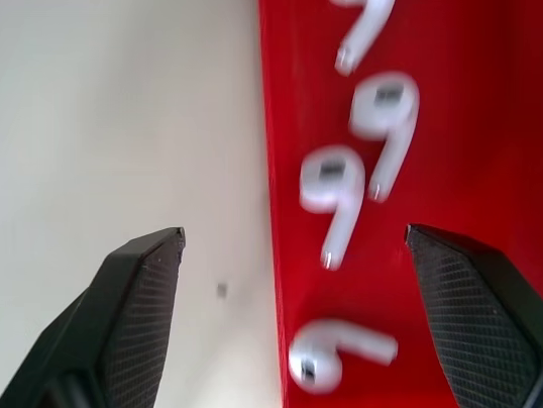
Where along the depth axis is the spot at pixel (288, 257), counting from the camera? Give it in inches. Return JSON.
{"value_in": 4.9}
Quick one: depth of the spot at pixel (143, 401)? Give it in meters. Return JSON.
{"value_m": 0.072}
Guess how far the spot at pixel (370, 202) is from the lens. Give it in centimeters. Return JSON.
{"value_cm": 12.1}
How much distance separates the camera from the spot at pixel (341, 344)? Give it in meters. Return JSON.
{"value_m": 0.120}
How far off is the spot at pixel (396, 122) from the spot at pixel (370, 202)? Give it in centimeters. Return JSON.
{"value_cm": 2.5}
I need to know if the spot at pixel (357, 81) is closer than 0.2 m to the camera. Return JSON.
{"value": true}
